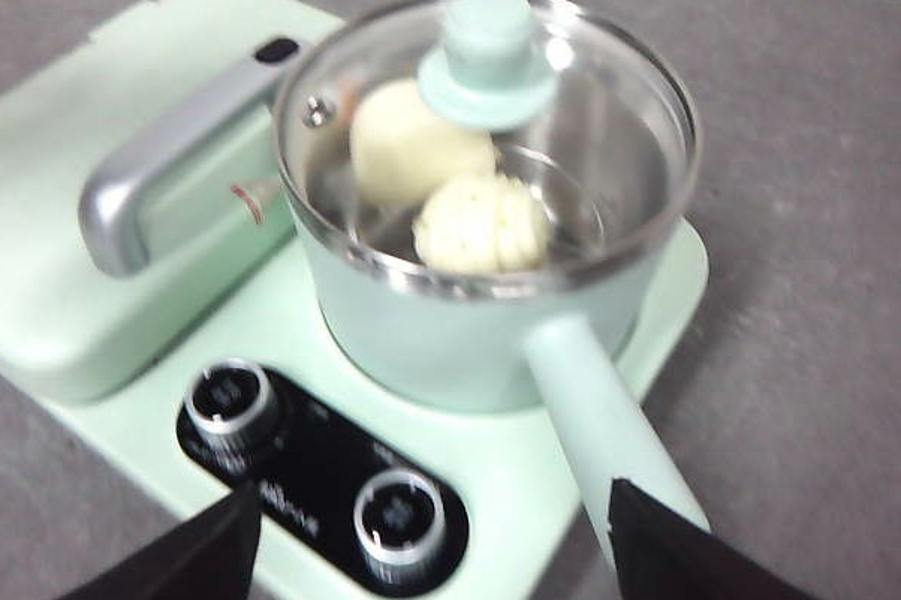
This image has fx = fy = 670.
<question>Find the left/right offset of the lid seen at x=490, y=60 relative to the tips of the gripper. Answer in cm. Return JSON. Count left as positive.</question>
<answer>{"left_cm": -1.8}</answer>
<question>How much further along its pointing direction must the tool tip go to reach the level of the lid seen at x=490, y=60, in cm? Return JSON.</question>
<answer>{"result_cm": 13.5}</answer>
<question>The lid seen at x=490, y=60: how far above or below the gripper axis, as the wrist camera sees it, in cm? Return JSON. Use signs: + is up.</question>
<answer>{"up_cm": 7.8}</answer>
